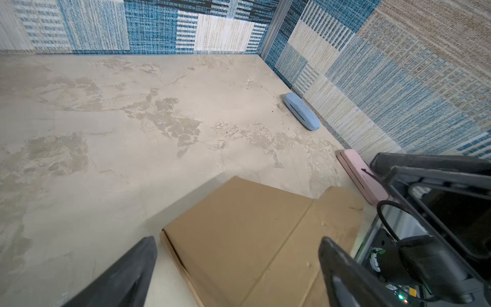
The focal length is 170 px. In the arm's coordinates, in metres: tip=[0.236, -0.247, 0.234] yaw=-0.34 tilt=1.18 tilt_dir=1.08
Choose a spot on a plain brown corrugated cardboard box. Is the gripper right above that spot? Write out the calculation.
Plain brown corrugated cardboard box: at (241, 244)
Where the gripper would land: (183, 281)
Offset right in the picture ≈ 0.041 m
Offset up in the picture ≈ 0.023 m
Picture right, in the arm's axes = (cos(yaw), sin(yaw)) = (cos(-0.34), sin(-0.34)) = (0.943, -0.333)
Picture up, in the arm's axes = (-sin(yaw), cos(yaw)) = (0.333, 0.943)
Move = offset right × picture right + offset up × picture up = 0.041 × (0.943, -0.333) + 0.023 × (0.333, 0.943) = (0.046, 0.008) m
New position = tip + move = (0.236, -0.247) + (0.046, 0.008) = (0.282, -0.239) m
Distance to move = √(0.046² + 0.008²) = 0.047 m
Lined up (within 0.02 m)? 0.047 ≥ 0.02, so no
